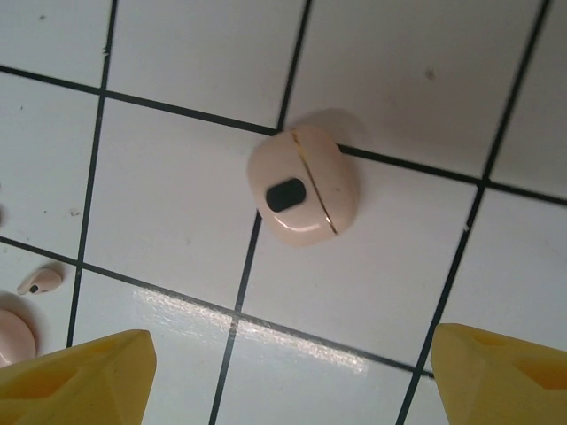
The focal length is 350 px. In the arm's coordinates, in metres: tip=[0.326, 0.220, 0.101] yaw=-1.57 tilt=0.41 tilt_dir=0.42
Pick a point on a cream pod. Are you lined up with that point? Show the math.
Cream pod: at (302, 181)
Going straight down, the gripper lands at: (320, 266)
Offset right in the picture ≈ -0.005 m
Offset up in the picture ≈ 0.044 m
Picture right, in the arm's axes = (cos(yaw), sin(yaw)) = (cos(-1.57), sin(-1.57)) = (0.001, -1.000)
Picture up, in the arm's axes = (-sin(yaw), cos(yaw)) = (1.000, 0.001)
Move = offset right × picture right + offset up × picture up = -0.005 × (0.001, -1.000) + 0.044 × (1.000, 0.001) = (0.044, 0.005) m
New position = tip + move = (0.326, 0.220) + (0.044, 0.005) = (0.370, 0.225) m
Length of the move = √(0.044² + 0.005²) = 0.044 m
Lined up (within 0.02 m)? 0.044 ≥ 0.02, so no
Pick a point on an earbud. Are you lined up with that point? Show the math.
Earbud: at (46, 279)
Going straight down, the gripper lands at: (320, 266)
Offset right in the picture ≈ -0.160 m
Offset up in the picture ≈ -0.009 m
Picture right, in the arm's axes = (cos(yaw), sin(yaw)) = (cos(-1.57), sin(-1.57)) = (0.001, -1.000)
Picture up, in the arm's axes = (-sin(yaw), cos(yaw)) = (1.000, 0.001)
Move = offset right × picture right + offset up × picture up = -0.160 × (0.001, -1.000) + (-0.009) × (1.000, 0.001) = (-0.009, 0.160) m
New position = tip + move = (0.326, 0.220) + (-0.009, 0.160) = (0.317, 0.380) m
Length of the move = √((-0.009)² + 0.160²) = 0.160 m
Lined up (within 0.02 m)? 0.160 ≥ 0.02, so no
